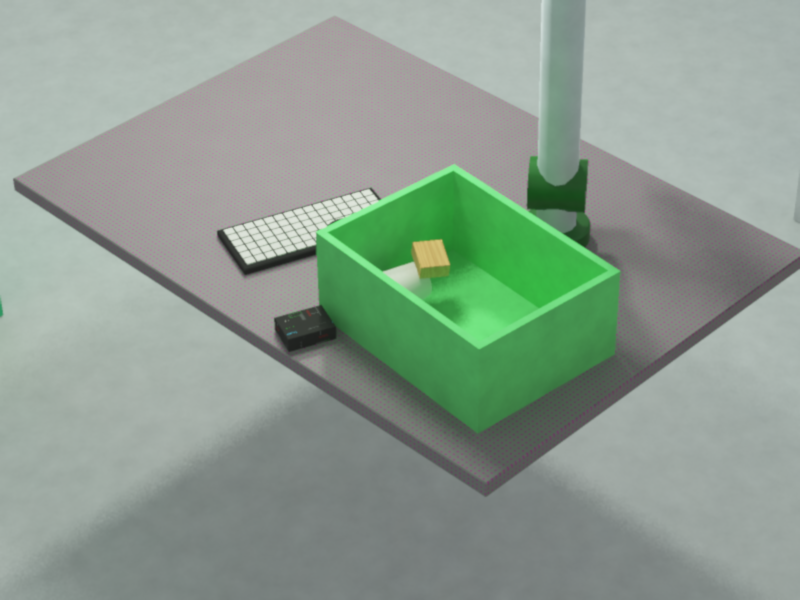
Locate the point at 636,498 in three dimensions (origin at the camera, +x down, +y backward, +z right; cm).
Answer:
(39.8, -416.2, 47.4)

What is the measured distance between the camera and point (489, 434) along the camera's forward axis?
3245 millimetres

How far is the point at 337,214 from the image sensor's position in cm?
368.8

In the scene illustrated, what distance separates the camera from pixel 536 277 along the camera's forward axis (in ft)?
11.35

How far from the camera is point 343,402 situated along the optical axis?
3.35 m

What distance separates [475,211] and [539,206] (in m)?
0.12

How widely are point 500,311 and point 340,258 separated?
0.31 m

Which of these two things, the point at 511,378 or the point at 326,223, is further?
the point at 326,223

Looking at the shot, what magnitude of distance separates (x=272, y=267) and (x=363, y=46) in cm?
75.2

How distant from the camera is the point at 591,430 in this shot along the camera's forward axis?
4.33m

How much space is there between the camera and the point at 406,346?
10.855 feet

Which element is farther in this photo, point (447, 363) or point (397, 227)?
point (397, 227)

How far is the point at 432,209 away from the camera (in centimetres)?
353.5

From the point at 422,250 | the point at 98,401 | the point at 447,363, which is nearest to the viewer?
the point at 447,363

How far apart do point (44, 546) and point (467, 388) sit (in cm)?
122.4

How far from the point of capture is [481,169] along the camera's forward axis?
3.83m

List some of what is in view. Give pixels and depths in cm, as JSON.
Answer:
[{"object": "block", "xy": [430, 259], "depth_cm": 343.6}]

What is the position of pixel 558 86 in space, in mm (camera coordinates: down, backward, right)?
(-348, -3383, 258)
